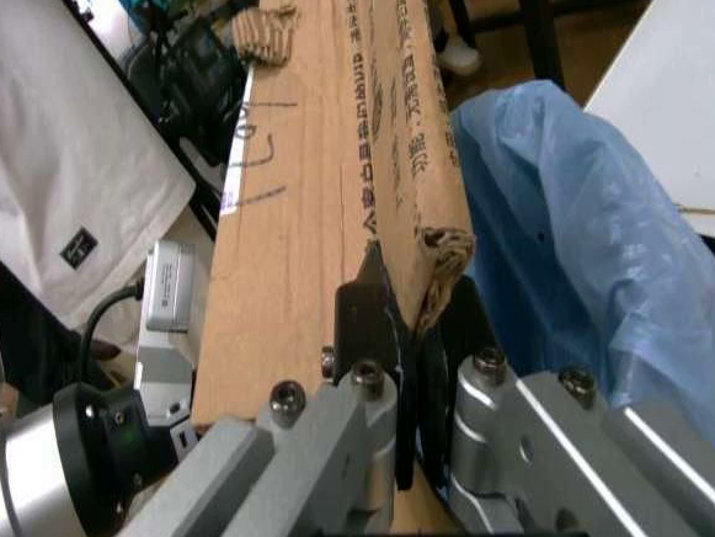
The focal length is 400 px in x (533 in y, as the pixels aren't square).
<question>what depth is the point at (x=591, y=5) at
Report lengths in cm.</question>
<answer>Its depth is about 161.6 centimeters.</answer>
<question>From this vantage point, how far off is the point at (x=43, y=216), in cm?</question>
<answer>It's 60.1 centimeters away.</answer>
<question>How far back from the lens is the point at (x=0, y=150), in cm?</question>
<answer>Close to 57.3 centimeters.</answer>
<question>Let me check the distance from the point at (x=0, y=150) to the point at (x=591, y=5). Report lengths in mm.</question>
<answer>That's roughly 1931 millimeters.</answer>
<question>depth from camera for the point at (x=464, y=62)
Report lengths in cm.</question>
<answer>Maybe 182.1 centimeters.</answer>
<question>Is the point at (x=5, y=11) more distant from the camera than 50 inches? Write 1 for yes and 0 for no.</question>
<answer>0</answer>
